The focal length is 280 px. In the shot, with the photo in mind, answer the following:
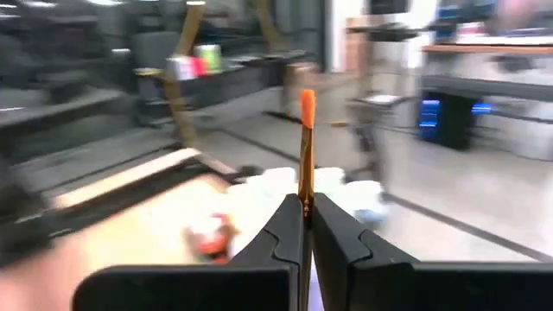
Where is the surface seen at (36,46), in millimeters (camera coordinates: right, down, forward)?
(-2444, -1083, 2752)

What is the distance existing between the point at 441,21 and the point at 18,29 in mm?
4050

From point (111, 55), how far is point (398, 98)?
335.9 cm

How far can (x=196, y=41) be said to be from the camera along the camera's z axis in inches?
142.36

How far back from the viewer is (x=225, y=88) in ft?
13.073

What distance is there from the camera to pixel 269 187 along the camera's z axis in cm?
35.8

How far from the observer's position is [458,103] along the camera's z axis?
2.321 metres

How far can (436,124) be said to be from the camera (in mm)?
2525

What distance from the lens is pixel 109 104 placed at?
0.975 metres

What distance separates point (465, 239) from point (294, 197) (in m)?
1.819

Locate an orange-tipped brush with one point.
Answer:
(306, 130)

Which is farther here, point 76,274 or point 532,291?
point 76,274

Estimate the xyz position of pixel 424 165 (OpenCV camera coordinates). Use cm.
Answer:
(115.2, 8.2, 226.5)

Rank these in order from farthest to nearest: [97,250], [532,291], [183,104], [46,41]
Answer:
1. [183,104]
2. [46,41]
3. [97,250]
4. [532,291]

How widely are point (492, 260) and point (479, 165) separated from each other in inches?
41.17

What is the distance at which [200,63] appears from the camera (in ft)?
7.260

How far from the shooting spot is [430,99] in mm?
2503

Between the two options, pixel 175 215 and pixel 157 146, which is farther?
pixel 157 146
